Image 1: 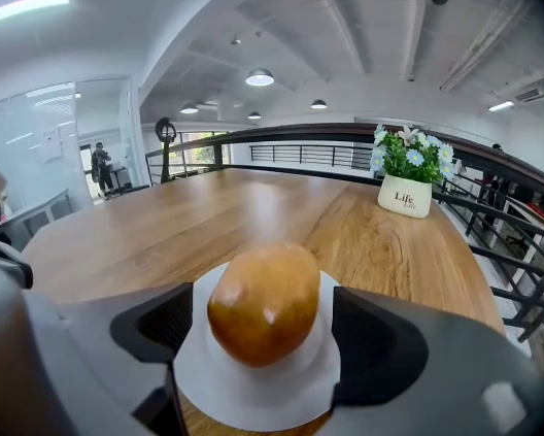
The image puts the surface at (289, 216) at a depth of 30 cm.
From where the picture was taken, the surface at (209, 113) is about 427 cm away.
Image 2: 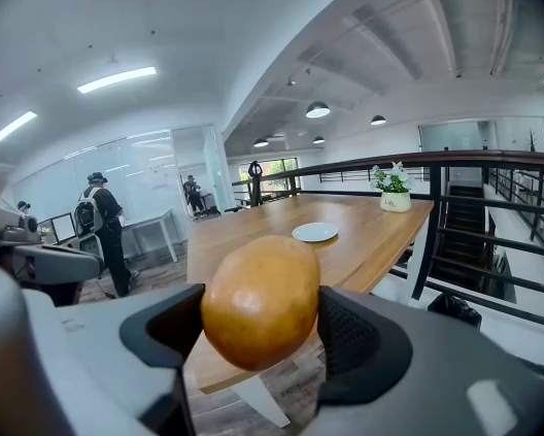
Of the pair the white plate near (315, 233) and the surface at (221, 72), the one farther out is the surface at (221, 72).
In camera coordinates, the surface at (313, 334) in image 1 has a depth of 10 cm.
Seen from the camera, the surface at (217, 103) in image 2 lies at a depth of 279 cm.
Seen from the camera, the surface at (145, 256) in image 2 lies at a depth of 249 cm.
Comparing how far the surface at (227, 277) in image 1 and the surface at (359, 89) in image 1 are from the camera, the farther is the surface at (359, 89) in image 1.
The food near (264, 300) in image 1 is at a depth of 7 cm.
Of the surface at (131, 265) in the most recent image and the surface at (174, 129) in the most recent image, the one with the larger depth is the surface at (174, 129) in the most recent image.
